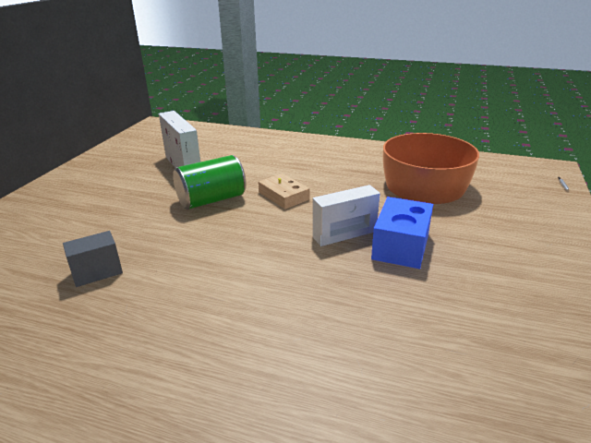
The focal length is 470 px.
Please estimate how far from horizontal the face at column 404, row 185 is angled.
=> around 79°
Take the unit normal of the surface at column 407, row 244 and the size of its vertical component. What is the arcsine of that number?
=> around 0°
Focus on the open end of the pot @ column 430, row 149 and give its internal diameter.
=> around 6.4 inches
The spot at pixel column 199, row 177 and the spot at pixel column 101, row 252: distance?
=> around 8.5 inches
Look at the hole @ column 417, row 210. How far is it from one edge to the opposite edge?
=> around 0.9 inches
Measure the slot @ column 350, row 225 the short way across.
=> around 0.9 inches
